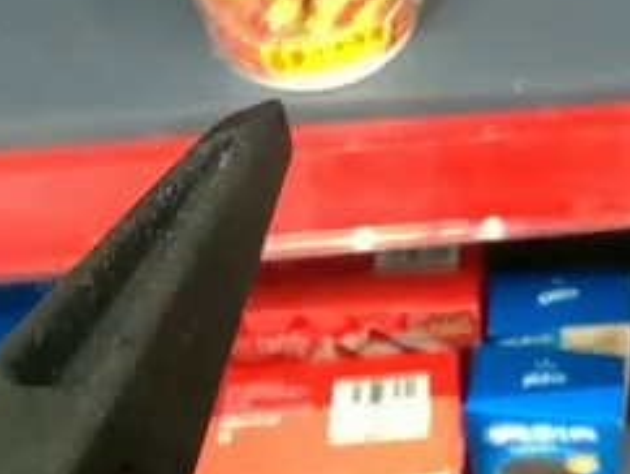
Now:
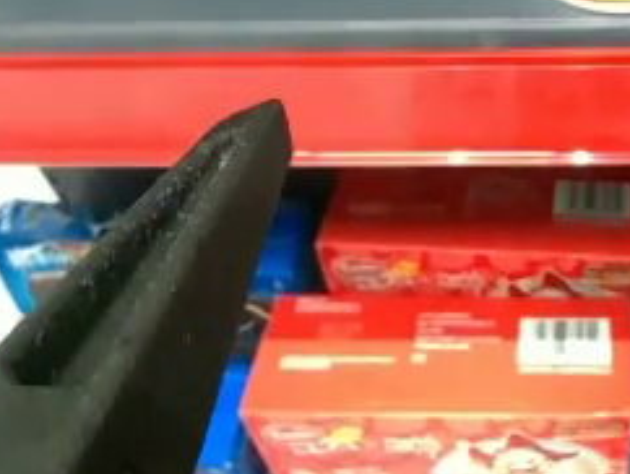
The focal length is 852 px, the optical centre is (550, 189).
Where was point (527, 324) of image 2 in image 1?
[342, 389]
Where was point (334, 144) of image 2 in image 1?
[4, 254]
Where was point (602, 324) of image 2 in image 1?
[421, 382]
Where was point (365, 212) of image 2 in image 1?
hidden
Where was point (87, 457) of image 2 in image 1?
on the gripper
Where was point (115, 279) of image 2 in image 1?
on the gripper
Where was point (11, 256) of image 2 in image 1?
out of view
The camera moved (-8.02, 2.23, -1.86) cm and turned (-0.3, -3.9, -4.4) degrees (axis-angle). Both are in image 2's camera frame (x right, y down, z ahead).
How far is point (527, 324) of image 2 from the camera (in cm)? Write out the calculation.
Match in image 1: (342, 389)
Lens distortion: small
Without the rotation = (342, 389) rotated by (0.3, 3.9, 4.4) degrees = (388, 367)
Parallax in x = 388 - 527 = -139 px
Pixels from centre = 388 - 550 = -162 px
Depth = (focal length × move right - pixels from centre × move ahead) / parallax = (852 × (-8.02) - (-162) × (-1.86)) / (-139) = (-6833.04 - 301.32) / (-139) = -7134.36 / (-139) = 51.3 cm
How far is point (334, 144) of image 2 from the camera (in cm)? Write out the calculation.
Match in image 1: (4, 254)
Lens distortion: small
Without the rotation = (4, 254) rotated by (0.3, 3.9, 4.4) degrees = (80, 209)
Parallax in x = 80 - 334 = -254 px
Pixels from centre = 80 - 550 = -470 px
Depth = (focal length × move right - pixels from centre × move ahead) / parallax = (852 × (-8.02) - (-470) × (-1.86)) / (-254) = (-6833.04 - 874.2) / (-254) = -7707.24 / (-254) = 30.3 cm
